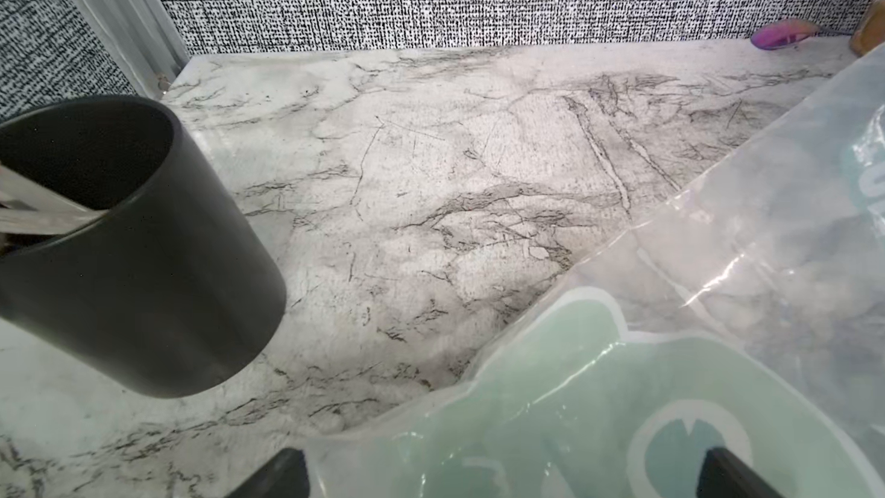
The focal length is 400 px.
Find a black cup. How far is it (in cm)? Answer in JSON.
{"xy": [154, 292], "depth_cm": 14.4}
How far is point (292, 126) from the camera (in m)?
0.31
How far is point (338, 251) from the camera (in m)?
0.24
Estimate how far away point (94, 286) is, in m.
0.13
